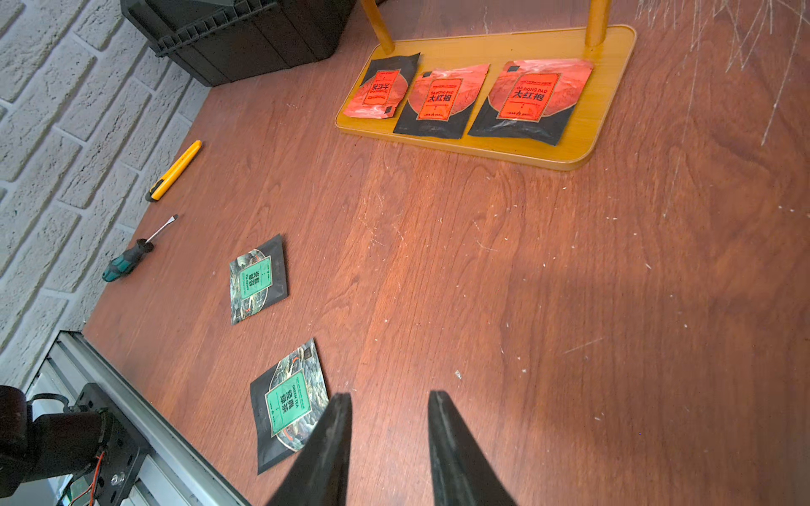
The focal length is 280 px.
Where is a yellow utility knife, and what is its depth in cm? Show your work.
Position in the image: (167, 180)
Endpoints: (148, 201), (200, 141)
Span in the image = sqrt((200 - 148)^2 + (201 - 141)^2) = 79 px
Physical span ≈ 15.2 cm
Depth = focal length * physical span / span in the image = 280 * 15.2 / 79 = 53.9 cm
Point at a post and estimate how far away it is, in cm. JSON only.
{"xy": [381, 36], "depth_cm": 36.4}
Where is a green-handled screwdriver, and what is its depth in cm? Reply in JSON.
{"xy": [122, 266], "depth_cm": 49.7}
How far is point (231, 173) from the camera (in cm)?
46.8
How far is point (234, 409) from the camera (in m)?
0.299
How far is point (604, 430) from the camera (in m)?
0.174
